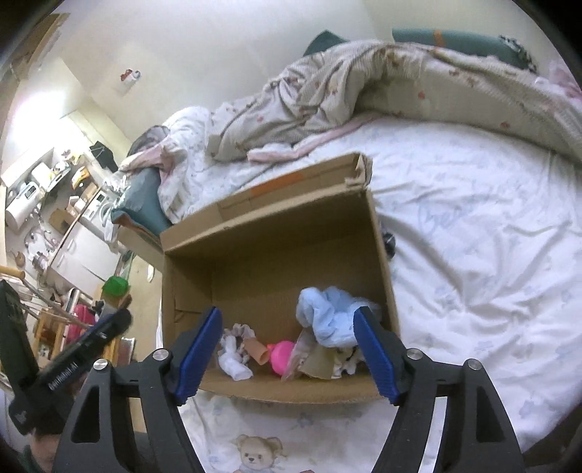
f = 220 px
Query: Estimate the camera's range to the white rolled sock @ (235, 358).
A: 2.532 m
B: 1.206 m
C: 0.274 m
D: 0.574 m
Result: C
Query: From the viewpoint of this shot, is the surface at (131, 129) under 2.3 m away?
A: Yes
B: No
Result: A
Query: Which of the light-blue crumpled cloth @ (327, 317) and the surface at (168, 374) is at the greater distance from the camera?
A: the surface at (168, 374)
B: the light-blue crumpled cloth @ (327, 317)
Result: B
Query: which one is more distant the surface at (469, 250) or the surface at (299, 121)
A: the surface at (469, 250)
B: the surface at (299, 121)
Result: B
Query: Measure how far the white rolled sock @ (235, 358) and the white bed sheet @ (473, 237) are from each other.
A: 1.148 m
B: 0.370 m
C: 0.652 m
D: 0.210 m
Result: B
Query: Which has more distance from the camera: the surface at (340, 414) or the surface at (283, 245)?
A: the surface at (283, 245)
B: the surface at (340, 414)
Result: A
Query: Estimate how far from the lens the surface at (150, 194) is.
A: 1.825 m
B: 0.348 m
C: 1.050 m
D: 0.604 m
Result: D
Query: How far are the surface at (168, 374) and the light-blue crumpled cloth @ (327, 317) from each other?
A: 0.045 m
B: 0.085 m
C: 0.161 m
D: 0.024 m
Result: C
